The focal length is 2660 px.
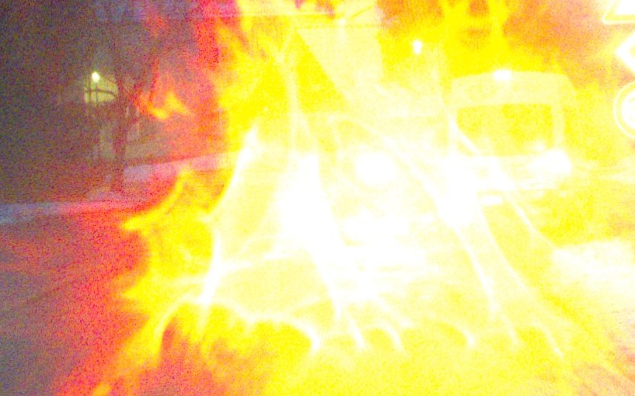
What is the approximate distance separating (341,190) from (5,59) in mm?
41060

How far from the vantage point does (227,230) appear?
71.6ft

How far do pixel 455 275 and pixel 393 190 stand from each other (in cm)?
86

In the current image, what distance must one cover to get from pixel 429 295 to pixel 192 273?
1.95 meters

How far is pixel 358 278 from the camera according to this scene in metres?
21.8

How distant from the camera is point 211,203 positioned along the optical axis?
21.8 m

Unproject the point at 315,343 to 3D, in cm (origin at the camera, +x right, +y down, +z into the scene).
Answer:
(-1, 119, 2183)

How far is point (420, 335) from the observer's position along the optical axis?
71.7ft

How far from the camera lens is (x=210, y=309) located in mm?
21835

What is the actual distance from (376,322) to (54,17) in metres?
52.7

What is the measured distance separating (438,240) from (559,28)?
5.69 m

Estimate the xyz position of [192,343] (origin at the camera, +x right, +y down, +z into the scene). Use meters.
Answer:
(-1.01, 1.17, 21.68)

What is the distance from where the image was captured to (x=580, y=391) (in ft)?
88.0

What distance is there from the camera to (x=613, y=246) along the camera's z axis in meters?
26.9

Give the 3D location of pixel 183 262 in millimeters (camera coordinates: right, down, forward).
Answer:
(-1100, 524, 21882)

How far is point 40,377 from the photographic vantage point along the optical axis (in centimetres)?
1791

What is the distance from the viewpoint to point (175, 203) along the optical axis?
71.1 ft
